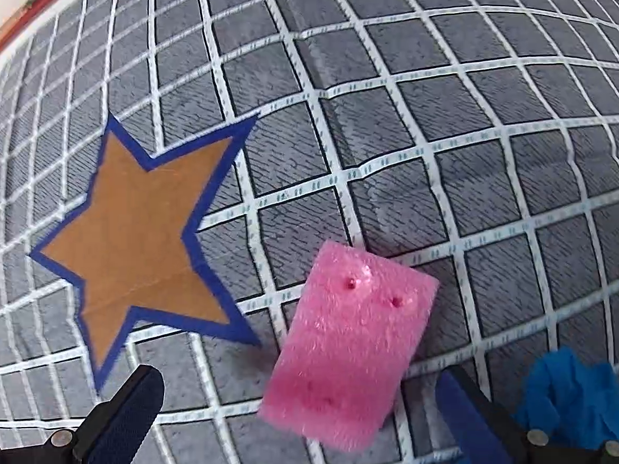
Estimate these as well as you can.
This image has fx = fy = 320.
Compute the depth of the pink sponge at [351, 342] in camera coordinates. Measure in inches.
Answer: Around 4.1 inches.
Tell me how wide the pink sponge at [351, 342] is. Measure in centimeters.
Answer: Probably around 4.2 centimeters.
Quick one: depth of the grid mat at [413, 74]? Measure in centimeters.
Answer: 12.3 centimeters or so.
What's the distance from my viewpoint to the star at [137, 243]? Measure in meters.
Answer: Maybe 0.143 meters.
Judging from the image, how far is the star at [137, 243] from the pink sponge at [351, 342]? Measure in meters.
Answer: 0.109 meters or so.
